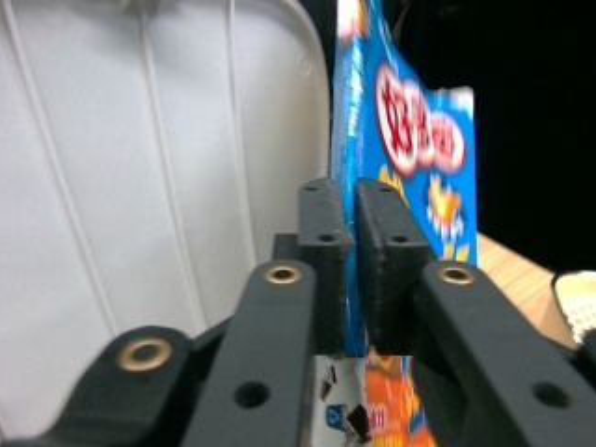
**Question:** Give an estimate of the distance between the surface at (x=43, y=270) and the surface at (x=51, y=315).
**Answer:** ~15 mm

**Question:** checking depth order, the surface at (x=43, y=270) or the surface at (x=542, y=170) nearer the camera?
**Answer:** the surface at (x=43, y=270)

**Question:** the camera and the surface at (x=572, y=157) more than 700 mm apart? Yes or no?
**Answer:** yes

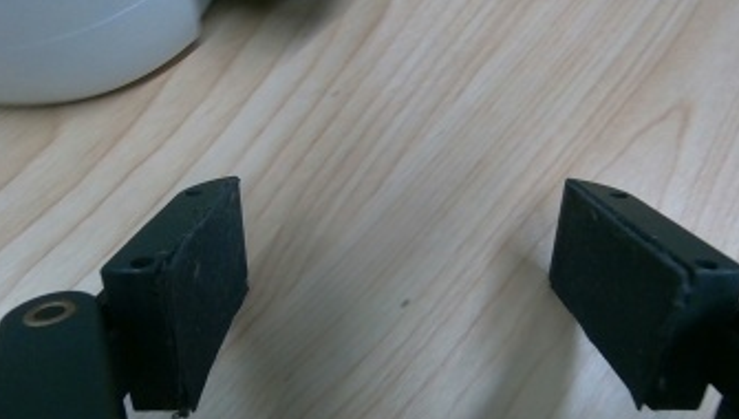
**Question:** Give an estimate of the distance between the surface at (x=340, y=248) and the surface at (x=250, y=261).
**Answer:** ~20 mm

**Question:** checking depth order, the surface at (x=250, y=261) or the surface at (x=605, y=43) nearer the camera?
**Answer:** the surface at (x=250, y=261)

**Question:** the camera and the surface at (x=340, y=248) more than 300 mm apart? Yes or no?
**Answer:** no

